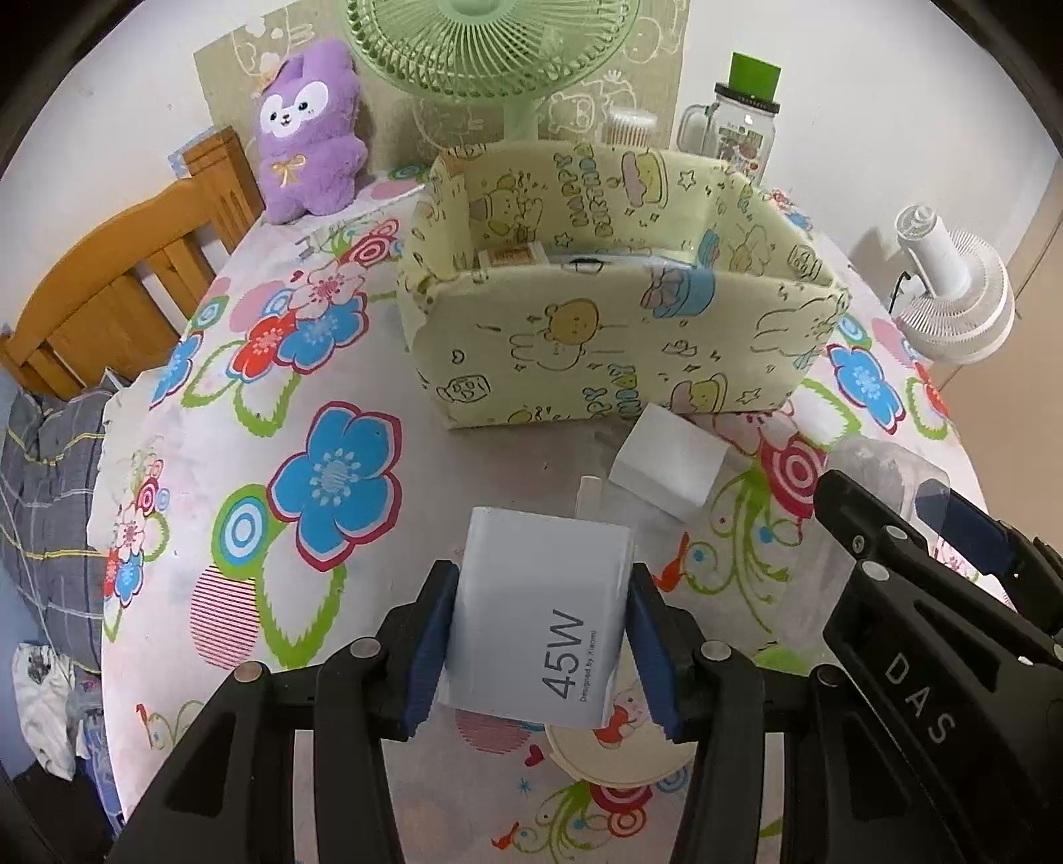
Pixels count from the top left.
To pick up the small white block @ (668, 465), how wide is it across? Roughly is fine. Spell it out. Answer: five centimetres
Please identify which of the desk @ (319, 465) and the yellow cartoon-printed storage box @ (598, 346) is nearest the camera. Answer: the yellow cartoon-printed storage box
